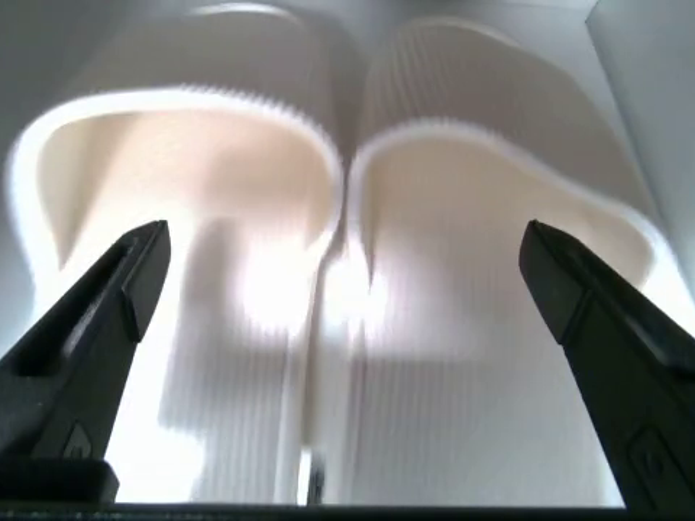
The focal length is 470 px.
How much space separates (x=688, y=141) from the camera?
0.842 ft

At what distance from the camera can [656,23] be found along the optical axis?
26.6 centimetres

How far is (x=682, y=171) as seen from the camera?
0.847ft

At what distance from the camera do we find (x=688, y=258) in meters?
0.253
